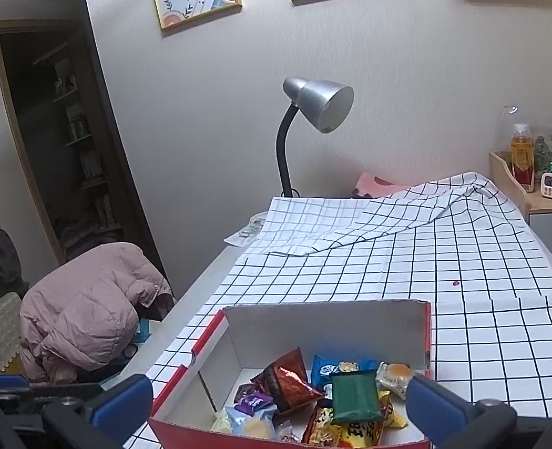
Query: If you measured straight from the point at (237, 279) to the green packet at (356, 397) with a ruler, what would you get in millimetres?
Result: 520
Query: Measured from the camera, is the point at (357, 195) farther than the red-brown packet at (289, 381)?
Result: Yes
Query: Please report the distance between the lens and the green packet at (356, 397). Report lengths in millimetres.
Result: 358
